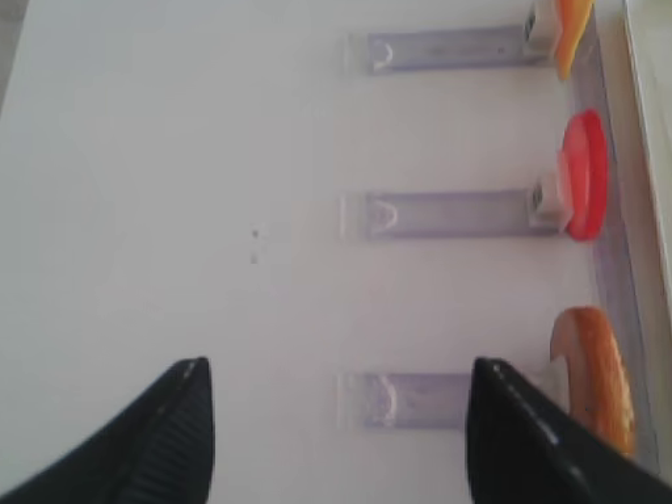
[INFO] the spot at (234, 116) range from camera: 0.49 m
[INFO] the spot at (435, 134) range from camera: 0.46 m
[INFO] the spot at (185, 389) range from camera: 0.10 m
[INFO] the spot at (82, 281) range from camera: 0.45 m
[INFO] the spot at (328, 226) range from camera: 0.45 m
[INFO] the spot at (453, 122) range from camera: 0.47 m
